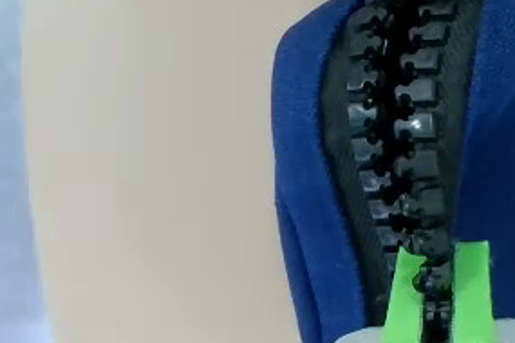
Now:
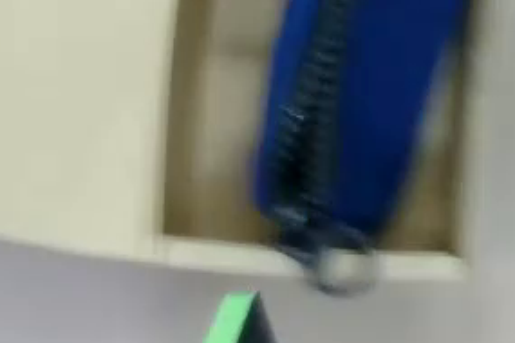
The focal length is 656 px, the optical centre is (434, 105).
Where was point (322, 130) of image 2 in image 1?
out of view
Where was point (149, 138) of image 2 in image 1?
out of view
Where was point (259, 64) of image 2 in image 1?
out of view
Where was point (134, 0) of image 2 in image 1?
out of view
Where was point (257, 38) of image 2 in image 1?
out of view
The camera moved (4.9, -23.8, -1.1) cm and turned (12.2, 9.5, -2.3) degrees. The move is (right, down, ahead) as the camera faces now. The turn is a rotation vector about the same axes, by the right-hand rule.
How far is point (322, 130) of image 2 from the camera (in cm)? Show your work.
Same point in image 1: out of view, so can't triangulate
Depth ≈ 34.5 cm
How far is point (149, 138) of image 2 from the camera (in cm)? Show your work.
Same point in image 1: out of view, so can't triangulate
Depth ≈ 34.9 cm
